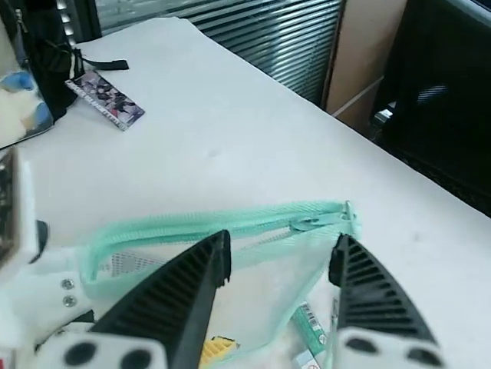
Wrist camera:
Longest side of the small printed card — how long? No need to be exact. 90 mm
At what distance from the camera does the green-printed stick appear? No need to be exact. 313 mm
